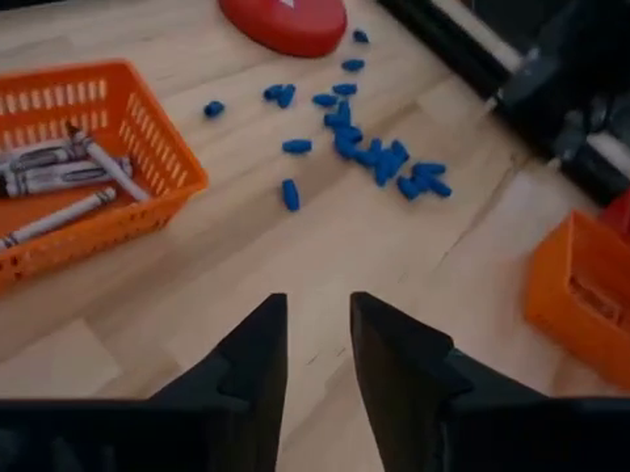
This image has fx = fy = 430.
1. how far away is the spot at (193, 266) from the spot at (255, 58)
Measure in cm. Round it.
Straight line: 24 cm.
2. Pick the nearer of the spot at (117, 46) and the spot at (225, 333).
The spot at (225, 333), by the look of it.
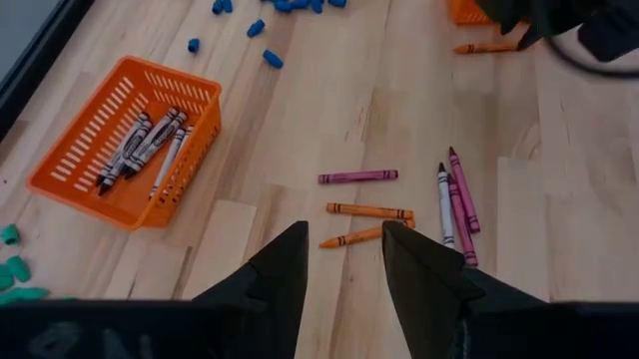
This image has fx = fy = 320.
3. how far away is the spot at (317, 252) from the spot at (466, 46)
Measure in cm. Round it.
Straight line: 30 cm.
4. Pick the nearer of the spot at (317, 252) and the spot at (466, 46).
The spot at (317, 252), by the look of it.
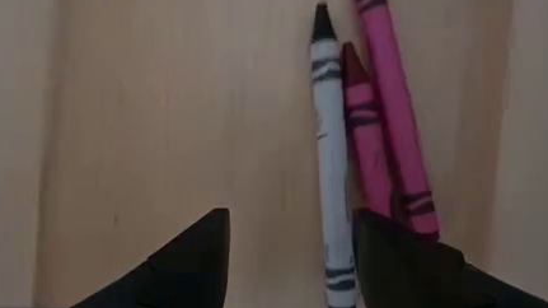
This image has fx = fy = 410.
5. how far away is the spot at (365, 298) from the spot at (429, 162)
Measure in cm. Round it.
Straight line: 5 cm.
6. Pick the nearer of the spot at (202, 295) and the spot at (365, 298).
The spot at (202, 295), by the look of it.
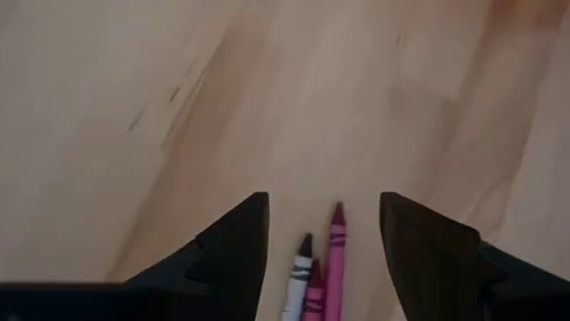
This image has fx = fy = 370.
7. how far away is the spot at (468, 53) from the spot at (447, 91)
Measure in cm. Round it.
Straight line: 3 cm.
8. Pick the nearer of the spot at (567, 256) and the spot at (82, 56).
The spot at (82, 56), by the look of it.
